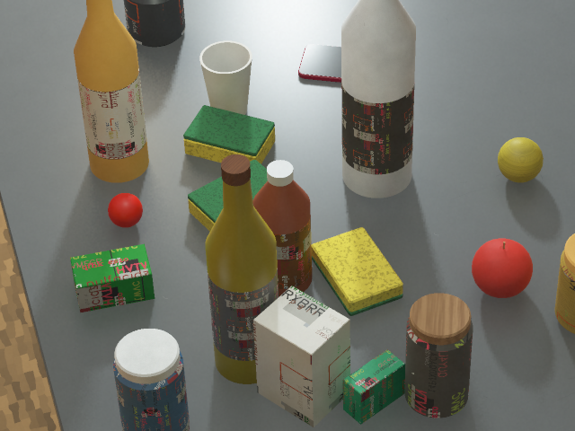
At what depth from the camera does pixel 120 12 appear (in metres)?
2.49

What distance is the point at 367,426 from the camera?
1934 mm

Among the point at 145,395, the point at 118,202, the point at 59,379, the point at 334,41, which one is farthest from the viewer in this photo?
the point at 334,41

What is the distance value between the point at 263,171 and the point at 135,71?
0.20 meters

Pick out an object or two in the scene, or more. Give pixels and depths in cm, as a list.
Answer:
- ball (125, 210): 214.1 cm
- box (112, 277): 204.8 cm

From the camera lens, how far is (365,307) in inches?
80.88

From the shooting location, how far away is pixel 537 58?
7.827 feet

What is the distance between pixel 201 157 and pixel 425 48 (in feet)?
1.21

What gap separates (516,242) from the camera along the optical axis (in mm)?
2048

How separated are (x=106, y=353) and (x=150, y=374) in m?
0.21

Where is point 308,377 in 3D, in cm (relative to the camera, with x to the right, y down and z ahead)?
(2.3, 17.3, 188.0)

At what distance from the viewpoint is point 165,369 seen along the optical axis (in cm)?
182.9

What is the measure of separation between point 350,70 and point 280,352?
1.237 ft

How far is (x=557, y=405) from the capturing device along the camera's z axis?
1948 mm

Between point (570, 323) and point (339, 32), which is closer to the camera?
point (570, 323)

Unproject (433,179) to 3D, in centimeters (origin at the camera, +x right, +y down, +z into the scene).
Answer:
(18.4, -4.6, 221.9)

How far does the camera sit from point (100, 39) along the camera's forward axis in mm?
2088

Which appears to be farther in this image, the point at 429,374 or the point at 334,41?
the point at 334,41
